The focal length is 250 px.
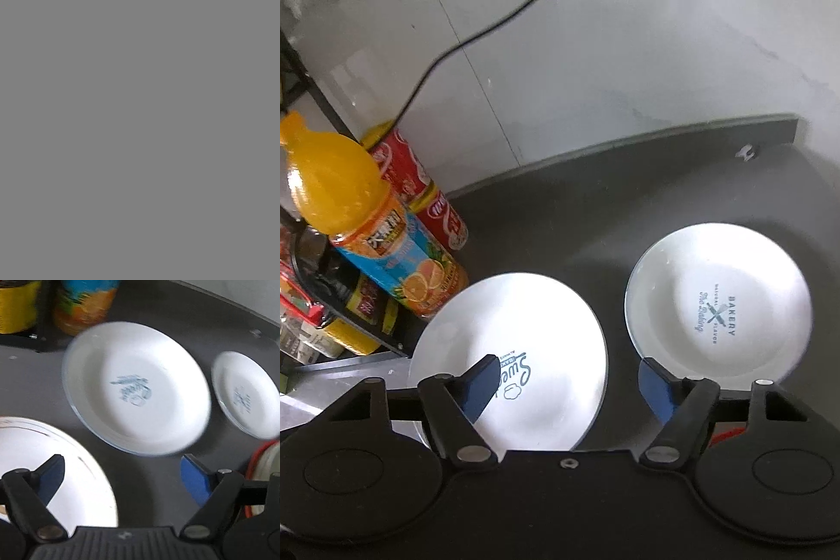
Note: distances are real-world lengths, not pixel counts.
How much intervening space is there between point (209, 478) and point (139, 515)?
0.21 m

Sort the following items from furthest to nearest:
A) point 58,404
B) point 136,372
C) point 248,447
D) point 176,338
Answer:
1. point 176,338
2. point 248,447
3. point 136,372
4. point 58,404

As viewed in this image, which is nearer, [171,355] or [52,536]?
[52,536]

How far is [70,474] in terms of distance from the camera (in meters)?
0.27

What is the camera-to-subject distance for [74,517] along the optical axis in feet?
0.83

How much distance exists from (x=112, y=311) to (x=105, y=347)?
0.11m

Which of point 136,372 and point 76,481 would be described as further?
point 136,372

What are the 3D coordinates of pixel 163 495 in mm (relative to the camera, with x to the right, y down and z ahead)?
(32, 97, 316)

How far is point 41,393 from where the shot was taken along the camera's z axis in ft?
1.02

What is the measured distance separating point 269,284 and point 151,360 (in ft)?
1.22

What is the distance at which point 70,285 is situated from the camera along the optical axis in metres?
0.28

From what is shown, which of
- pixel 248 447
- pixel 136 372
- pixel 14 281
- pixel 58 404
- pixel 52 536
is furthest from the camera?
pixel 248 447

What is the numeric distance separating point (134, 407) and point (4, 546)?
30.2 cm

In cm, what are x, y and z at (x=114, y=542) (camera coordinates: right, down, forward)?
(-0.6, 3.1, 5.8)

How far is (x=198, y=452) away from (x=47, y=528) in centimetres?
32.3

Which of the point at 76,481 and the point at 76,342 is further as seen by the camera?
the point at 76,342

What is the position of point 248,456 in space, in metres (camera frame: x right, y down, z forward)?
(0.185, 0.065, 0.399)

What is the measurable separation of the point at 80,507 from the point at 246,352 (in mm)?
481

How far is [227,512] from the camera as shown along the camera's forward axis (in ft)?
0.25

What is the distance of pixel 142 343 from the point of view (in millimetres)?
382

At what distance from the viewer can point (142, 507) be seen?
298 millimetres

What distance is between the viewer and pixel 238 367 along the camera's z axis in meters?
0.46

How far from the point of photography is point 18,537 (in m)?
0.06
